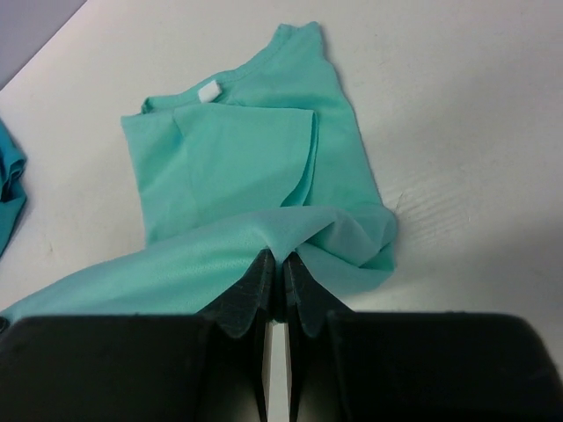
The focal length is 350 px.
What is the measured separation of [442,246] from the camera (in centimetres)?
24.0

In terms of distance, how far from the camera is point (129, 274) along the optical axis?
0.205 metres

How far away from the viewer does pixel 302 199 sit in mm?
284

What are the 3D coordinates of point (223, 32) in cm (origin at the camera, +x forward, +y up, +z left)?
(33.8, 17.5, 5.6)

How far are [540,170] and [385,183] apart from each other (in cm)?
9.6

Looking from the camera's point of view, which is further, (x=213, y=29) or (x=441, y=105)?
(x=213, y=29)

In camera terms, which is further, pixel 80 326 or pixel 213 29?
pixel 213 29

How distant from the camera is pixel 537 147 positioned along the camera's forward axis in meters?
0.217

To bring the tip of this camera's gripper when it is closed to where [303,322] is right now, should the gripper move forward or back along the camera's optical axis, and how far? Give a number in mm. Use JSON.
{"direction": "back", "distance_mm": 77}

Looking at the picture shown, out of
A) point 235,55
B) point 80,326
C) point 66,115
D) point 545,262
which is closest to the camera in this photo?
point 80,326

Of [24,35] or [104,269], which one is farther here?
[24,35]

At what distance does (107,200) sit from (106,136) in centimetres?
7.8

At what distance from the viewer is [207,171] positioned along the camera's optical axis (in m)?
0.333

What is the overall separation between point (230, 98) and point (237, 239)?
0.198m

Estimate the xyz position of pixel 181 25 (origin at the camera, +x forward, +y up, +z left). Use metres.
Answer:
(0.364, 0.196, 0.104)

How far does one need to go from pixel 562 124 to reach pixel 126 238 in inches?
15.67

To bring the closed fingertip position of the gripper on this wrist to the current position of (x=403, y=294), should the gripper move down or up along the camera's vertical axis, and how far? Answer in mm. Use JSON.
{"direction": "down", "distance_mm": 43}

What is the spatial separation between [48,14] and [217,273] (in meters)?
0.492

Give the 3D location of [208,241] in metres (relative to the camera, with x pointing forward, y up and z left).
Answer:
(0.171, -0.016, 0.035)

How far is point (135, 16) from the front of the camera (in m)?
0.400

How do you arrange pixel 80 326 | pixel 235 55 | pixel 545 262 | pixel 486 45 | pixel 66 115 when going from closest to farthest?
pixel 80 326
pixel 545 262
pixel 486 45
pixel 235 55
pixel 66 115

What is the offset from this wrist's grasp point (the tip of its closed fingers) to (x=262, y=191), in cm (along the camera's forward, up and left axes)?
(15.2, 3.5, 1.2)

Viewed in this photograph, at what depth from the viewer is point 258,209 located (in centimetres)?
30.0

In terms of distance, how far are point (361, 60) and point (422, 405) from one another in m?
0.284

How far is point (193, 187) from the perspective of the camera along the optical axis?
340 millimetres

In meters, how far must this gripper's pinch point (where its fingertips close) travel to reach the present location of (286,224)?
0.014

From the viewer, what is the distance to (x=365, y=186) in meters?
0.263
